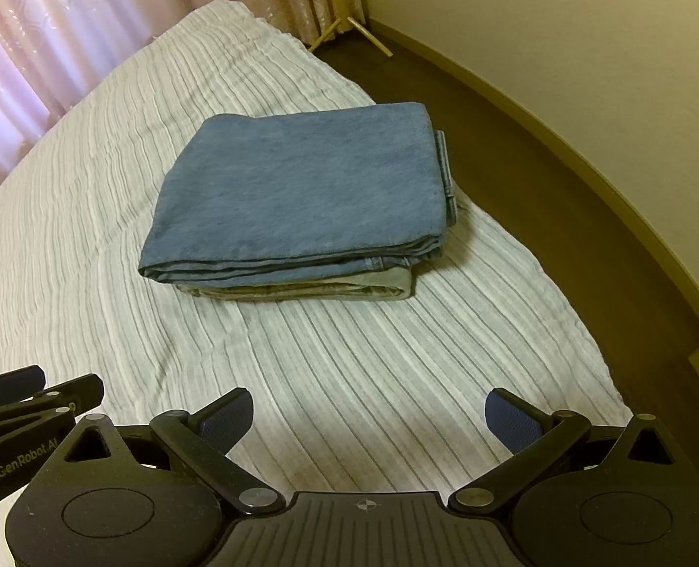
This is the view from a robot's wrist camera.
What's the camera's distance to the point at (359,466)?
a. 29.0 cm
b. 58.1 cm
a
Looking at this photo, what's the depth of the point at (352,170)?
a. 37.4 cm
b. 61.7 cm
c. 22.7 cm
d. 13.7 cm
a
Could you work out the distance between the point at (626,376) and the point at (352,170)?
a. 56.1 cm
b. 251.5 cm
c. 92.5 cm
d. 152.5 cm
c
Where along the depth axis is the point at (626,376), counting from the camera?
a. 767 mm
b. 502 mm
a
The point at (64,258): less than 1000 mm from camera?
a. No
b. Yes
b
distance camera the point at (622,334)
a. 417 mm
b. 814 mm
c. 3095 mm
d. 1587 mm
b
